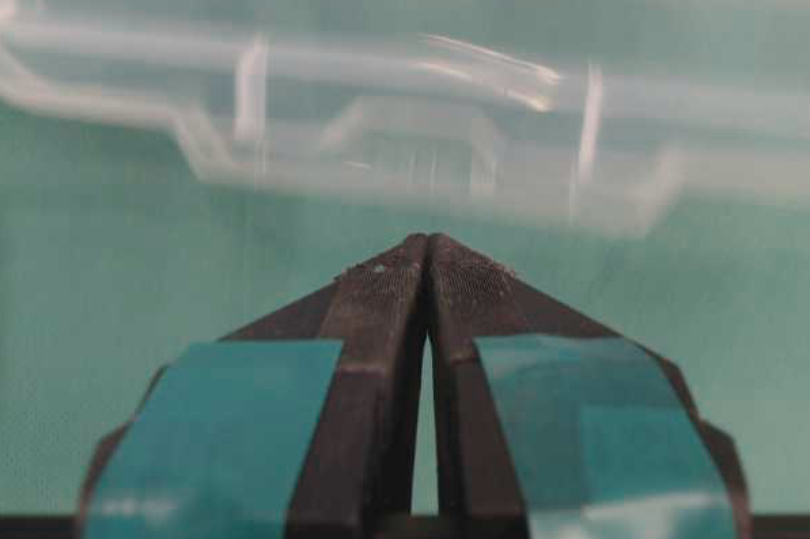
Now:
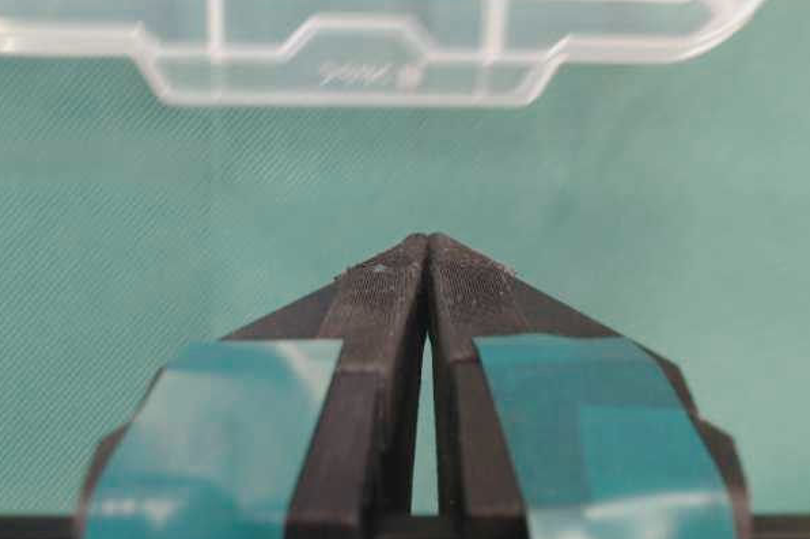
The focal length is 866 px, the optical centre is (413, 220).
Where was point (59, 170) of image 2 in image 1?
[89, 232]
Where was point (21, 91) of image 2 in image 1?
[55, 153]
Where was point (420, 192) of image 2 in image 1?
hidden
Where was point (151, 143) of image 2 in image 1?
[184, 211]
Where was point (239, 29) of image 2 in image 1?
[281, 105]
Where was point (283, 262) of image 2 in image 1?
hidden
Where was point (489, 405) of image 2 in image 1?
on the gripper
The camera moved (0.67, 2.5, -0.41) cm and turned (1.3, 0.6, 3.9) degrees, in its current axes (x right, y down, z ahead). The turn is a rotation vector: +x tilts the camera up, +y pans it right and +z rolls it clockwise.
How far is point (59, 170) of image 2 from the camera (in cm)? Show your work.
Same point in image 1: (89, 232)
Lens distortion: small
With the camera's turn undone = (89, 232) rotated by (-1.3, -0.6, -3.9) degrees = (81, 274)
Parallax in y = 274 − 170 = 104 px
Pixels from centre = 274 − 220 = 54 px
Depth = (focal length × move down − pixels from centre × move ahead) / parallax = (866 × 2.5 − 54 × (-0.41)) / 104 = (2165 − (-22.14)) / 104 = 2187.14 / 104 = 21.0 cm
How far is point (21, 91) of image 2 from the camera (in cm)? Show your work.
Same point in image 1: (55, 153)
Lens distortion: small
With the camera's turn undone = (55, 153) rotated by (-1.3, -0.6, -3.9) degrees = (42, 197)
Parallax in y = 197 − 91 = 106 px
Pixels from centre = 197 − 220 = -23 px
Depth = (focal length × move down − pixels from centre × move ahead) / parallax = (866 × 2.5 − (-23) × (-0.41)) / 106 = (2165 − 9.43) / 106 = 2155.57 / 106 = 20.3 cm
